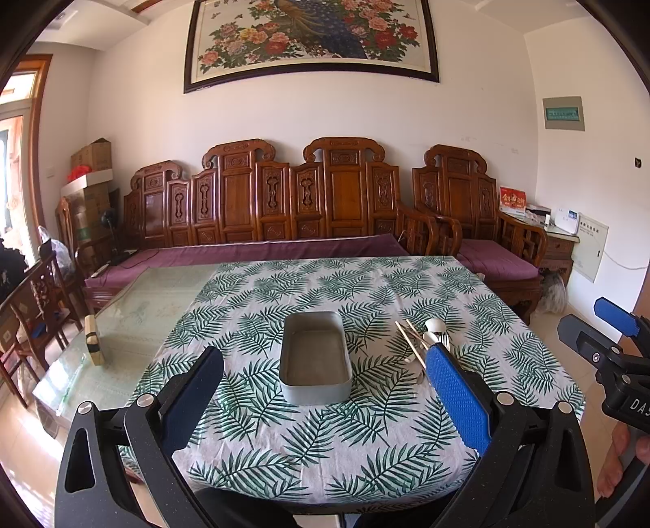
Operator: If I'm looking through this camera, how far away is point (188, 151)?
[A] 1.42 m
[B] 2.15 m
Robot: A
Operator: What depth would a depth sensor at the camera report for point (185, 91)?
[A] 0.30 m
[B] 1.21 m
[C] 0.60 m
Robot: B
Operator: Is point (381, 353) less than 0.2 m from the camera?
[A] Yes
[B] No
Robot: B
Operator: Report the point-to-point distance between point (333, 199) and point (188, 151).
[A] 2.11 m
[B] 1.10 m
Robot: B
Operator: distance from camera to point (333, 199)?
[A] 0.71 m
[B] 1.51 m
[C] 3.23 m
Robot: B
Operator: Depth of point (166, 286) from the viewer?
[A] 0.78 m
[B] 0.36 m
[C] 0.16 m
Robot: A
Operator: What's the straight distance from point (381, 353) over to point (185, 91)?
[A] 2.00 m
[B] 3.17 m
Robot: A
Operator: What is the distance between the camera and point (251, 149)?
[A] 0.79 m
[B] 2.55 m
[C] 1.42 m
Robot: C
